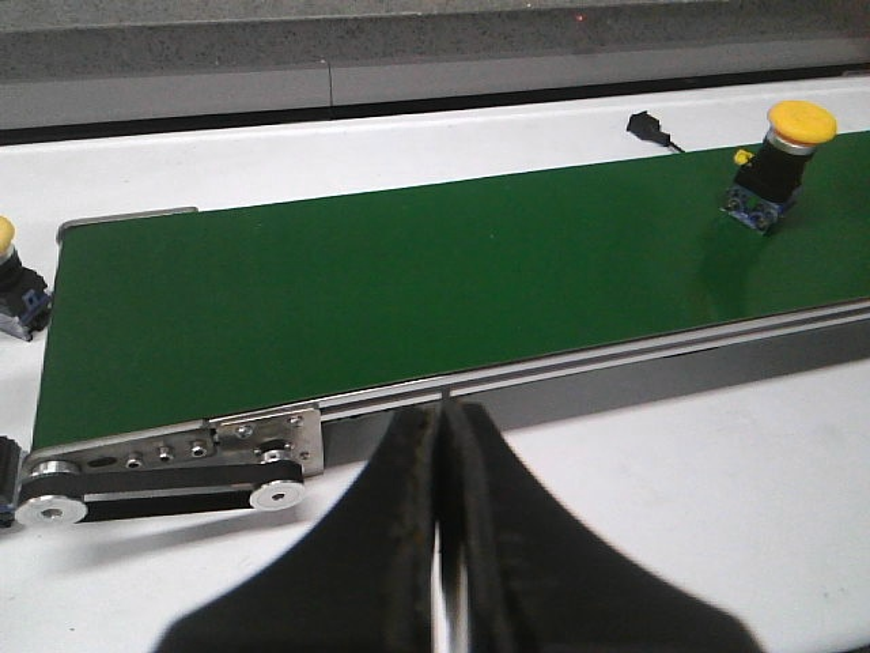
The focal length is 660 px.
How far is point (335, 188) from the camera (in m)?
0.536
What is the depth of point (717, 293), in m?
0.387
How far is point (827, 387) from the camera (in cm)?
43.2
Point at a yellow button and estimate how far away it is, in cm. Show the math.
Location: (798, 121)
Edge pixels: (771, 123), (835, 123)
Size in pixels = 835 - 771 = 64 px
Physical size ~ 3.5 cm
Distance = focal length * physical size / size in pixels = 660 * 3.5 / 64 = 36.1 cm
